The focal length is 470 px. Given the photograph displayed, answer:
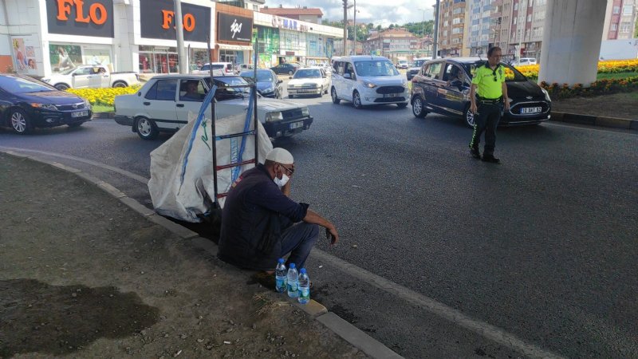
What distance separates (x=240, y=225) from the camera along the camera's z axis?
3.93 metres

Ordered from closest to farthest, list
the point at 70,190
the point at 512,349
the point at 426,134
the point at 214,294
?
the point at 512,349 < the point at 214,294 < the point at 70,190 < the point at 426,134

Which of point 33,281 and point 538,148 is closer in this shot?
point 33,281

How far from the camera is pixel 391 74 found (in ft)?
59.0

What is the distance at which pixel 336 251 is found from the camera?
196 inches

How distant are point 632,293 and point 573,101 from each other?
12874 millimetres

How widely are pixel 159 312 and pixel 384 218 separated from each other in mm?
3084

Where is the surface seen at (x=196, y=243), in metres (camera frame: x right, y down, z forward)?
(-1.26, 0.66, 4.89)

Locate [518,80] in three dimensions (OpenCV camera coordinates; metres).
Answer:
(5.11, -2.54, 12.14)

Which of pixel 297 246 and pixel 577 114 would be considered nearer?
pixel 297 246

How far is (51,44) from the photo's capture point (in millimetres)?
29422

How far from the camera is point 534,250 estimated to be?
478 cm

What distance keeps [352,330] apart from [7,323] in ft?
8.02

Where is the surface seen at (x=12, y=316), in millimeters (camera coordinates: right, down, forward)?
(-2248, 1003, 3482)

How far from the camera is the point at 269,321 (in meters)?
3.41

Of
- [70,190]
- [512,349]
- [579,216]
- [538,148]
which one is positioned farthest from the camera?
[538,148]

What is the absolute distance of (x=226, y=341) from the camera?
3213mm

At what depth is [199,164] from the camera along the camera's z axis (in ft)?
18.3

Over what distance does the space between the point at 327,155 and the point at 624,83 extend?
12.6 meters

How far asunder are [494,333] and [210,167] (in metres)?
3.64

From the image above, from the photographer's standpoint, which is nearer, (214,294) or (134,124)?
(214,294)

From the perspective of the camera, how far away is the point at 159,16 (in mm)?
37281

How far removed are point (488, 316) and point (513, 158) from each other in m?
5.86
